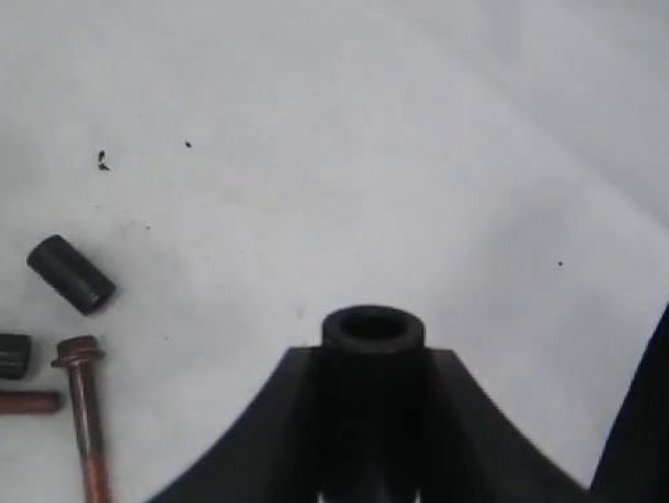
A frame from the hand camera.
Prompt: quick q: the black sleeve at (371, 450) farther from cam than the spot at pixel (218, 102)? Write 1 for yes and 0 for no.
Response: 0

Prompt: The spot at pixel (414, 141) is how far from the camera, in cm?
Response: approx. 36.0 centimetres

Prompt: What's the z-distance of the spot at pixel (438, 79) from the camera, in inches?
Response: approx. 15.0 inches

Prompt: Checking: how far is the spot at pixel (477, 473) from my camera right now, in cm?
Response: approx. 7.7 centimetres

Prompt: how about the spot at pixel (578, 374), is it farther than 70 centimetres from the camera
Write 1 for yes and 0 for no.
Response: 0

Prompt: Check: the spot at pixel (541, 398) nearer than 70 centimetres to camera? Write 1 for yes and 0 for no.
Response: 1

